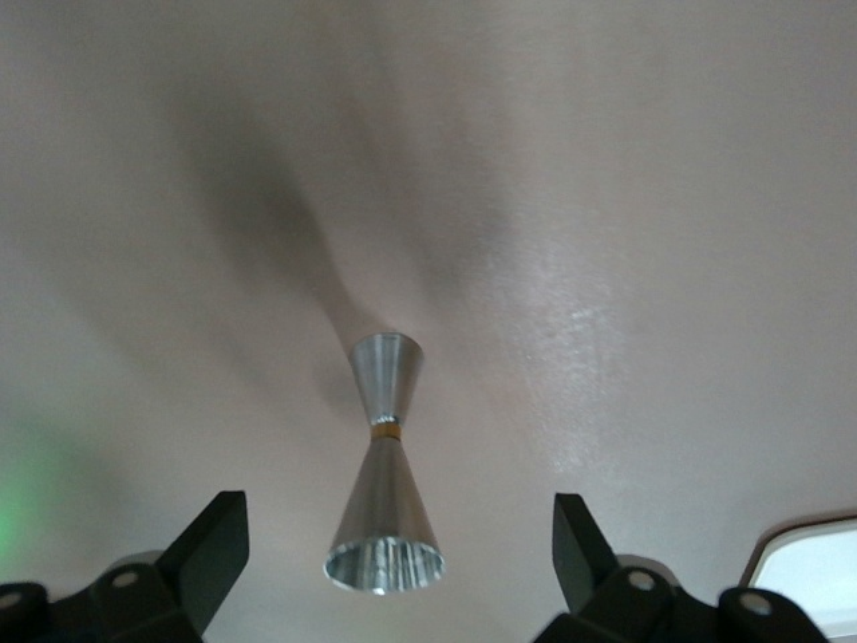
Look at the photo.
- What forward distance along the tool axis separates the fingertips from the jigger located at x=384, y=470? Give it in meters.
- Estimated 0.056 meters.
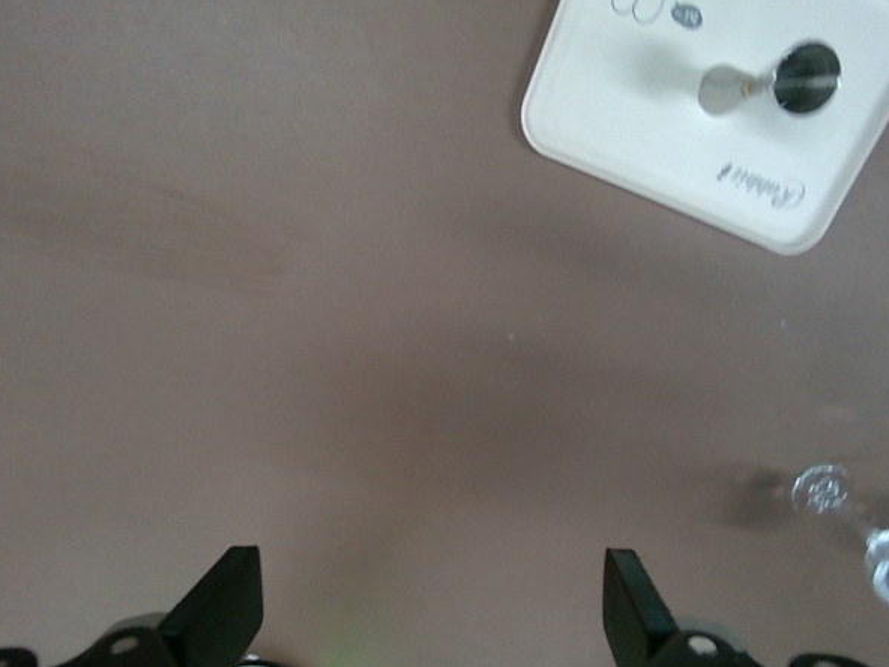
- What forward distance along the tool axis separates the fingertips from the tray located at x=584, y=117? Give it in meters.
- Estimated 0.351 meters.
